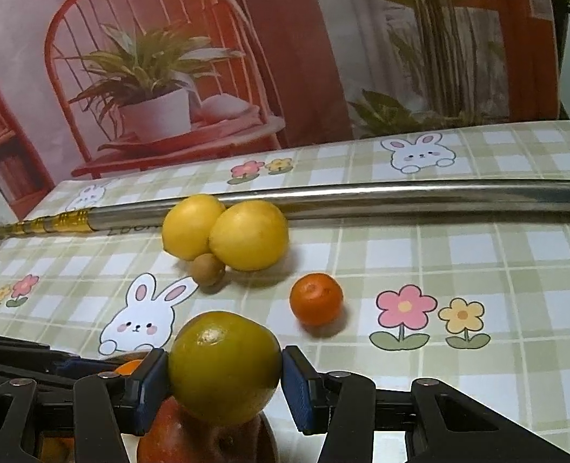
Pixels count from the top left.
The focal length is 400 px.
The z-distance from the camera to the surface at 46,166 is 30.7 inches.
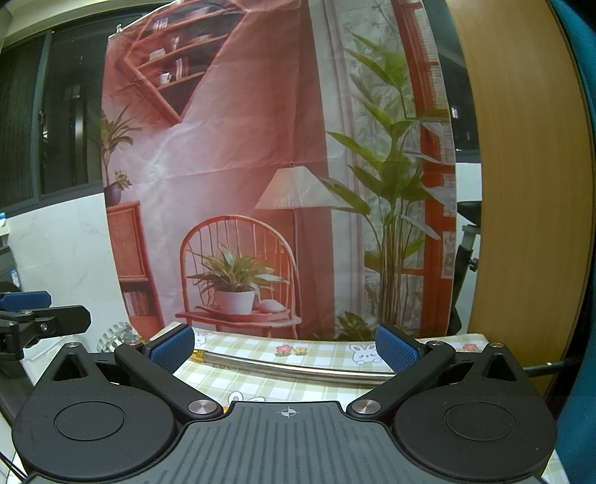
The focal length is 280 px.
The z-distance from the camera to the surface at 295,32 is 25.4 inches.
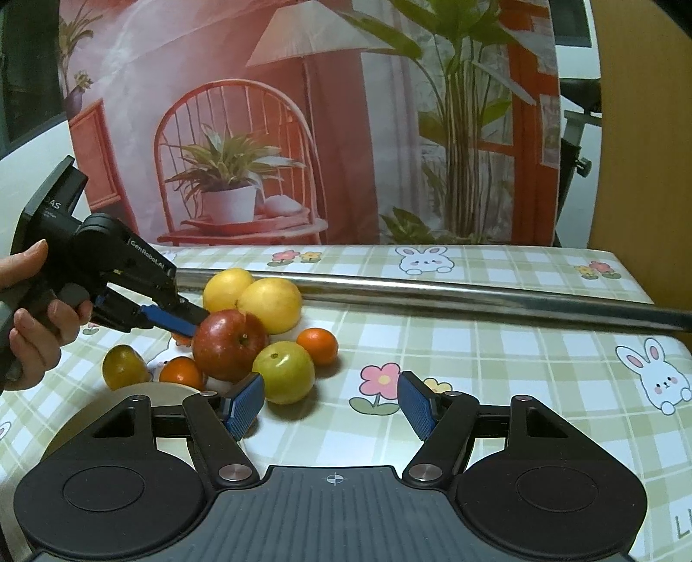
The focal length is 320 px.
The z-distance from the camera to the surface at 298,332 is 12.5 inches.
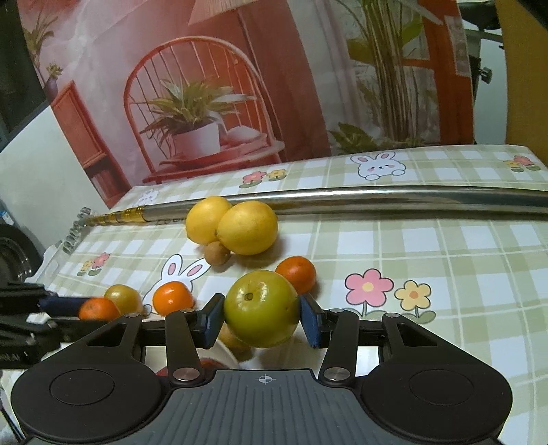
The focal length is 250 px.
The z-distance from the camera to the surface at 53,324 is 4.8 inches.
